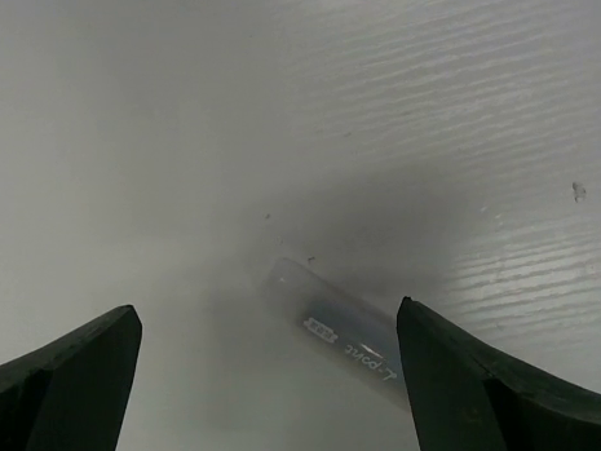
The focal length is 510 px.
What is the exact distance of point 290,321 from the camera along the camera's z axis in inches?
7.77

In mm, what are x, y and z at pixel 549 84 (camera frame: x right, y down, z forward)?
(78, -44, 162)

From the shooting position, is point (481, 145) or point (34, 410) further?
point (481, 145)

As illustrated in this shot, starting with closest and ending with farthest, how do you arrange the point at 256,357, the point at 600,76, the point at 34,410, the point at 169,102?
the point at 34,410 → the point at 600,76 → the point at 169,102 → the point at 256,357

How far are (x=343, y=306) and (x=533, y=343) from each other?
7.1cm

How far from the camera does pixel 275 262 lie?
19.2 centimetres

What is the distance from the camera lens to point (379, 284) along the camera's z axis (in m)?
0.189

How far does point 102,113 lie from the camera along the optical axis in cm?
18.7

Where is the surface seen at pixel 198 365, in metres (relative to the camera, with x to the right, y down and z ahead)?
(-0.043, 0.059, 0.211)

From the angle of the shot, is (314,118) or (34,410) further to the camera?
(314,118)

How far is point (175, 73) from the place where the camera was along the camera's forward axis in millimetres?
179

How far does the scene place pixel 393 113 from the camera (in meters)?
0.171

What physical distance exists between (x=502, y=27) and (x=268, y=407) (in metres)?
0.165

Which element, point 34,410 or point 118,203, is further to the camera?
point 118,203

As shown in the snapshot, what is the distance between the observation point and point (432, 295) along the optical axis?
18.7 cm

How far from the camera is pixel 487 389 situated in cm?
8.5

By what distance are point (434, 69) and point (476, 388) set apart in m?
0.110

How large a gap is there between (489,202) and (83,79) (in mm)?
150

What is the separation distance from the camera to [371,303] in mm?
191

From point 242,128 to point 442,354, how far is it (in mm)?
107

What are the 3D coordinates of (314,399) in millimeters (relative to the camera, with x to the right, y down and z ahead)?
(6, 72, 207)

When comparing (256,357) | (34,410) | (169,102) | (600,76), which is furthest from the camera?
(256,357)

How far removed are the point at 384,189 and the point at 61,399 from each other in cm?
12.1
